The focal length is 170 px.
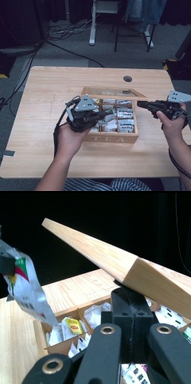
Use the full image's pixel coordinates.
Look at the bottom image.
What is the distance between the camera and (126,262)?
0.078 meters

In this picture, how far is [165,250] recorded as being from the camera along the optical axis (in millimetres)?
1564

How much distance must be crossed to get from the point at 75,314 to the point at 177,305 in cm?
24.8

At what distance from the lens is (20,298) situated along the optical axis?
18.6 centimetres

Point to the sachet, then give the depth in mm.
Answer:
(28,292), 172 mm

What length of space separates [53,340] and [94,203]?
42.82 inches

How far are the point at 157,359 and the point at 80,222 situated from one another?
1.202 metres

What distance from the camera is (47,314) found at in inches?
6.87

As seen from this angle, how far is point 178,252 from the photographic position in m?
1.662

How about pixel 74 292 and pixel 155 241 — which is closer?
pixel 74 292

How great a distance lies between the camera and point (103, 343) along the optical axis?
0.210 ft

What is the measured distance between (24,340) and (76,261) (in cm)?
93.4

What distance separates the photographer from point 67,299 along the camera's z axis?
50.4 centimetres

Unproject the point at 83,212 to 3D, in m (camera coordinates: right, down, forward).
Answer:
(-0.073, -0.501, 1.147)

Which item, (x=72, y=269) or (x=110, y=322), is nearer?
(x=110, y=322)

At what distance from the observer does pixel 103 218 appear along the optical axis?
1.215 m

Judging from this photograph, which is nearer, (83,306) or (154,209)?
(83,306)

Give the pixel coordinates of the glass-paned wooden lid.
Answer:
(181, 292)

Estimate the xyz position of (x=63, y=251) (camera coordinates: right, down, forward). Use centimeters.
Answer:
(-21.5, -25.1, 119.5)
